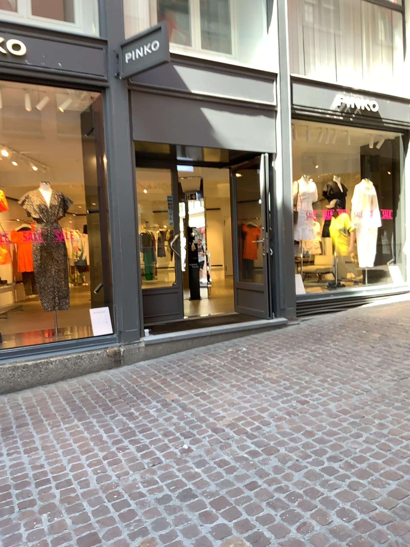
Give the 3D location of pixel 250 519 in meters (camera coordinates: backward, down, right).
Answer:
(-2.17, 1.17, 0.21)

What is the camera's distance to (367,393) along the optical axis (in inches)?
139

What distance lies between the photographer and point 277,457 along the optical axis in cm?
272

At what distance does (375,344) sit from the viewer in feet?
15.6

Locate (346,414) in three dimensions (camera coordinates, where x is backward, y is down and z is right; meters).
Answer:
(-3.20, 1.00, 0.98)

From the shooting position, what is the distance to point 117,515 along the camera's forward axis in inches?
91.2

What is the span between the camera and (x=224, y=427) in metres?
3.21

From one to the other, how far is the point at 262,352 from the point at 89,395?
1.88 metres

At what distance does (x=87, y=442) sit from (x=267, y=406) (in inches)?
52.7

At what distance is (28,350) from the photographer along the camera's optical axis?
191 inches

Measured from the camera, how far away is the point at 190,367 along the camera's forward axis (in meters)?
4.71

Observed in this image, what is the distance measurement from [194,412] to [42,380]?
6.08 ft

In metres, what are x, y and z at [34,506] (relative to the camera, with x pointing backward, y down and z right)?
(-2.49, 1.28, -0.94)

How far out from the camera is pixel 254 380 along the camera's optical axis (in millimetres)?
4113

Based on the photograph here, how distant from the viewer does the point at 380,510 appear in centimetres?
215

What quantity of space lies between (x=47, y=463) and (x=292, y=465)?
1556 millimetres
